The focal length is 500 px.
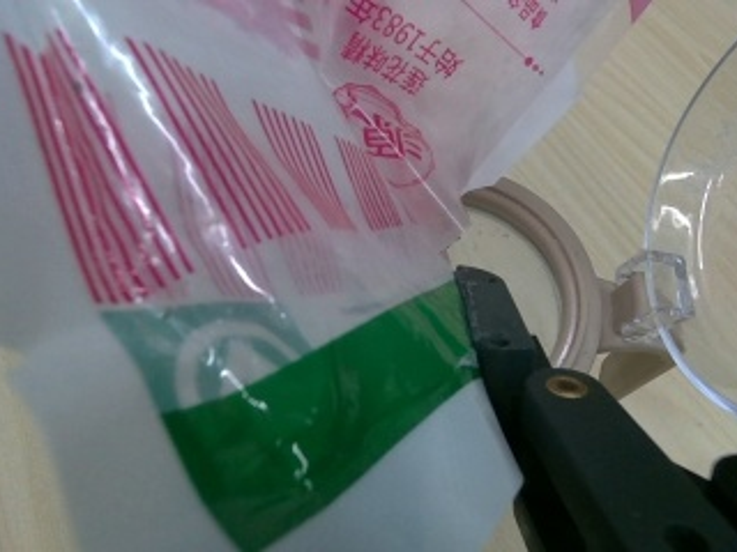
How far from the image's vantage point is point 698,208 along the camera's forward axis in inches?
4.28

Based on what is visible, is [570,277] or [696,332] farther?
[570,277]

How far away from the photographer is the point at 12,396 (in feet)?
0.694

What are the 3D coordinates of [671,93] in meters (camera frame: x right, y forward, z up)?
(0.178, 0.279, 0.108)

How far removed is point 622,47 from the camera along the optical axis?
295 millimetres

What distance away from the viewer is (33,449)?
0.202m

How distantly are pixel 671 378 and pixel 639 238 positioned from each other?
7.0cm

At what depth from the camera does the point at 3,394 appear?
0.695 feet

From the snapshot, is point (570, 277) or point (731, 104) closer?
point (731, 104)

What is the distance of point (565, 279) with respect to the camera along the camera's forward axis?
12.9cm

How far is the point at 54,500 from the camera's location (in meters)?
0.194

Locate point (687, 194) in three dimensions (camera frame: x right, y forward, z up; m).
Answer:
(0.074, 0.109, 0.019)

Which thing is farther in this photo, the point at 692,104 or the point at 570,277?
the point at 570,277

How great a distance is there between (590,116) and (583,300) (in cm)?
18.8

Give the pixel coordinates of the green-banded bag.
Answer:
(266, 389)

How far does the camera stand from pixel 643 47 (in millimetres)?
295

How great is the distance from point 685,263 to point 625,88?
0.216 meters

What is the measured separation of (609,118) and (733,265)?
0.103 metres
